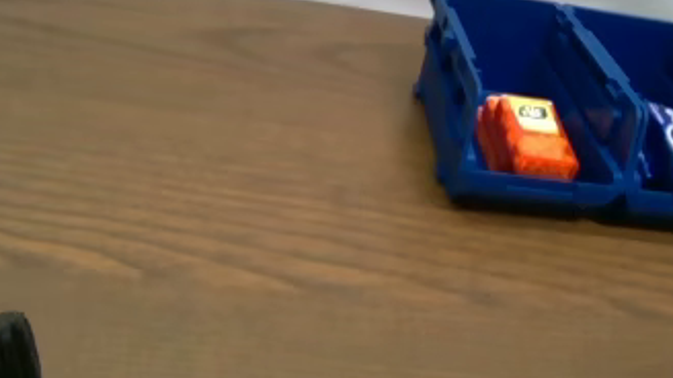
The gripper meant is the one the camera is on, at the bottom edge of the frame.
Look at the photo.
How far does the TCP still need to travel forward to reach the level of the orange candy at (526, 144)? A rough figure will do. 11 inches
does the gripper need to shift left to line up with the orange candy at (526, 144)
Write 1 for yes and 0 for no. 0
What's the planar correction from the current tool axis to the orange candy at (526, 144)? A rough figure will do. right: 3 inches; down: 5 inches
